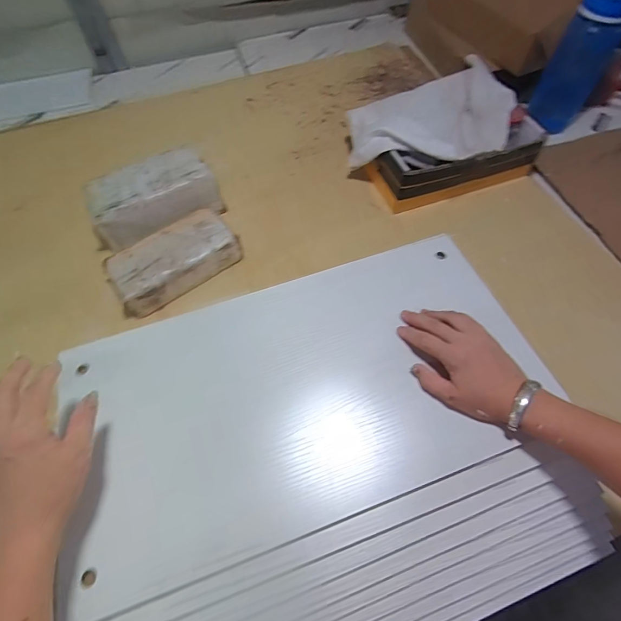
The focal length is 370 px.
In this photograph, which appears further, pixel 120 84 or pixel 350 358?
pixel 120 84

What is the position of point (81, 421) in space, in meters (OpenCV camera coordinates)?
(-0.211, 0.102, 0.338)

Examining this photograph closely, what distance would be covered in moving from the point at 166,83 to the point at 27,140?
0.389 meters

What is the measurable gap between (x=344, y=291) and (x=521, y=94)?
2.342 feet

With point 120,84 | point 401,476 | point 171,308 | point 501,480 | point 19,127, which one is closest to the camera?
point 501,480

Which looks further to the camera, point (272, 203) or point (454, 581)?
point (272, 203)

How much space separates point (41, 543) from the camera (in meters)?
0.283

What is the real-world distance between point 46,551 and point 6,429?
4.05 inches

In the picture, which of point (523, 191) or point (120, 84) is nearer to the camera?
point (523, 191)

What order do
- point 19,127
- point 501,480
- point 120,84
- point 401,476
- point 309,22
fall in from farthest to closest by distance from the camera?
point 309,22 > point 120,84 > point 19,127 > point 401,476 > point 501,480

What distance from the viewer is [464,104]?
751 millimetres

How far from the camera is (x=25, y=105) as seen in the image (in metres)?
0.953

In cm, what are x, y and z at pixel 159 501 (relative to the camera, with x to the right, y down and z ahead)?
(-19.5, 24.7, 47.5)

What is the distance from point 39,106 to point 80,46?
19.6 centimetres

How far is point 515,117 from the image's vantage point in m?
0.709

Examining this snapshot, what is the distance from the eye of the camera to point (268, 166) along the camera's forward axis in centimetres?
79.2

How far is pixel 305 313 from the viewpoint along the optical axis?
59.7 centimetres

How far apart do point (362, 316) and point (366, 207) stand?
27.3cm

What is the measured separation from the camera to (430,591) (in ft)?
1.546

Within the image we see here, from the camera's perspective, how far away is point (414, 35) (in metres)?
1.025

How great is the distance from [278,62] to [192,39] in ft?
0.889

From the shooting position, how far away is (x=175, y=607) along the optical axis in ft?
1.402

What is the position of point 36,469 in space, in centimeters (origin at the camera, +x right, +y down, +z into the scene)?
(-22.2, 12.9, 29.8)
